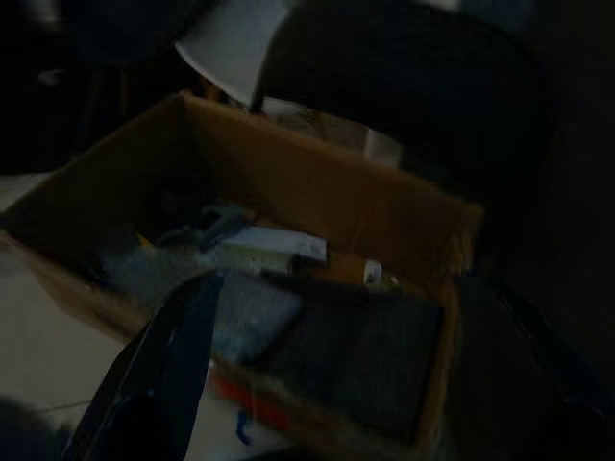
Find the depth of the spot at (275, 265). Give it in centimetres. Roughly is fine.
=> ~57 cm
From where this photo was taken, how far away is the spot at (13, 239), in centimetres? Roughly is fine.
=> ~33 cm
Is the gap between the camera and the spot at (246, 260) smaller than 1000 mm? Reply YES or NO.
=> YES
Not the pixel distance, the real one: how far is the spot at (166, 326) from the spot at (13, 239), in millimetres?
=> ~328 mm
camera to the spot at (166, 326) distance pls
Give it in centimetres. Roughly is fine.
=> ~8 cm
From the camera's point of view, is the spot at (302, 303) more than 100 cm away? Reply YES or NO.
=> NO
